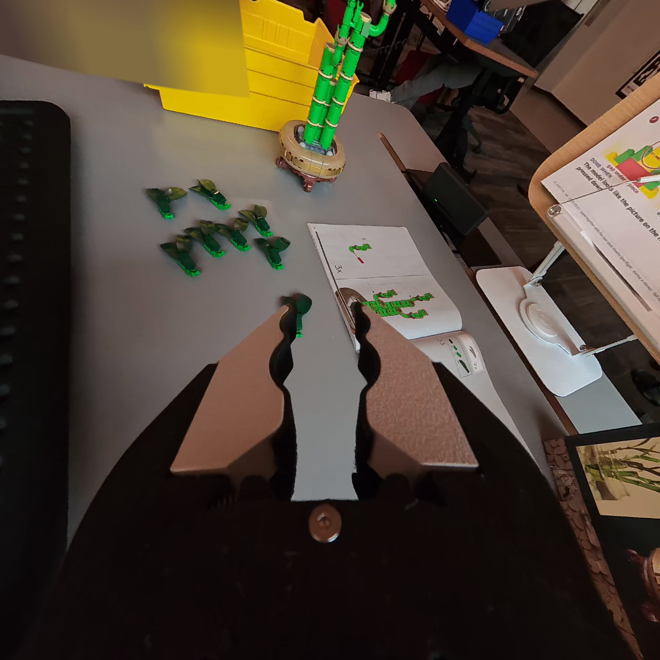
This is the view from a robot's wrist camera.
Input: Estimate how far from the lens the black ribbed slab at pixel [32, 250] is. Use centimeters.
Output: about 22.6 cm
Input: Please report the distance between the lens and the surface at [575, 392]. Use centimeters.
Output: about 41.1 cm
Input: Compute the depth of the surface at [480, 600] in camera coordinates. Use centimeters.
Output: about 4.1 cm
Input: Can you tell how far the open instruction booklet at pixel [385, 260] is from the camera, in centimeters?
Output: about 40.5 cm
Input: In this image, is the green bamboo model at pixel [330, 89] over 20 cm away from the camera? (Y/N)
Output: Y
